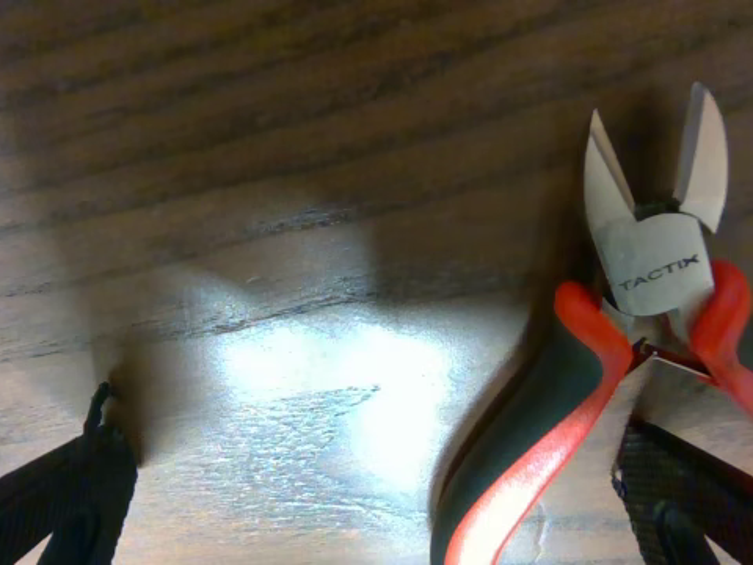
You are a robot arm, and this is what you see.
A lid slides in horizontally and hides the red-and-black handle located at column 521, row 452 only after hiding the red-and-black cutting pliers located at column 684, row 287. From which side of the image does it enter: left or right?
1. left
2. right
2.
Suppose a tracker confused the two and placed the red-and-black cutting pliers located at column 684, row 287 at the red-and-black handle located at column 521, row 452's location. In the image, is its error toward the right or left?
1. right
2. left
2.
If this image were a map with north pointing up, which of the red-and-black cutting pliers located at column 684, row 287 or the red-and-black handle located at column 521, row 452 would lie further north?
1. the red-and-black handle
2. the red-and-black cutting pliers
2.
